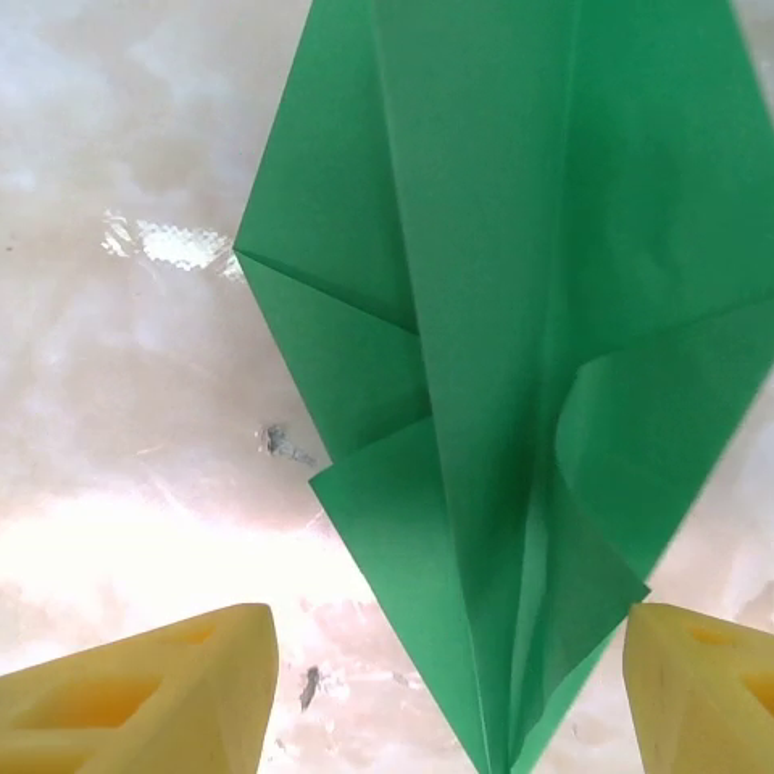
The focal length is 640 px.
Distance from the fingertips to the green paper at column 611, row 189: 80mm.
